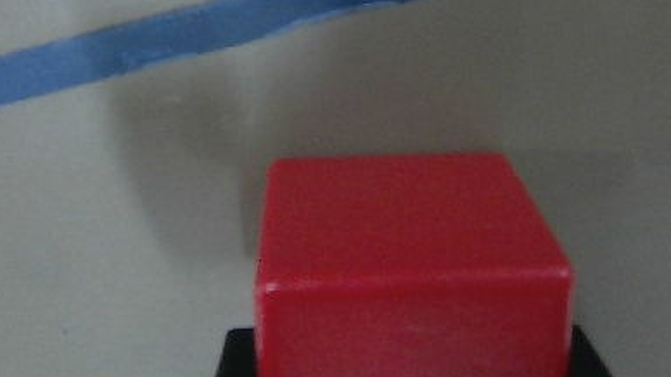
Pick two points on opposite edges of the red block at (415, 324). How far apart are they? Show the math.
Real span: about 5.0 cm
Endpoints: (256, 324), (568, 324)
Apparent span = 568 - 256 = 312 px
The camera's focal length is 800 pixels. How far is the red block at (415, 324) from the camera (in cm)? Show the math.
Depth = focal length * real span / apparent span = 800 * 5.0 / 312 = 12.8 cm
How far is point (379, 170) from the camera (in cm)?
16.3
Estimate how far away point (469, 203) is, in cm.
14.8
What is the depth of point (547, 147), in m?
0.172
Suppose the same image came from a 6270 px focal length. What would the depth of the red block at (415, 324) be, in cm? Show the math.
Depth = focal length * real span / apparent span = 6270 * 5.0 / 312 = 100.5 cm
